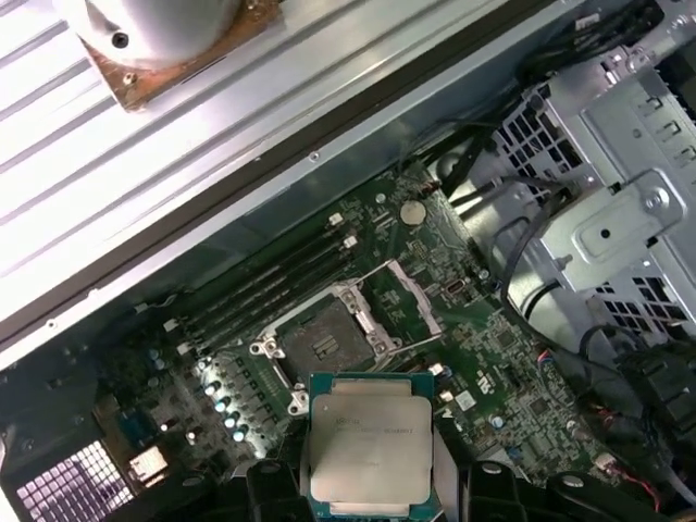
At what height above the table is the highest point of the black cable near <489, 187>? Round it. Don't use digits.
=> six centimetres
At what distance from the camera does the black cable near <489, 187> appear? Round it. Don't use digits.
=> thirty-six centimetres
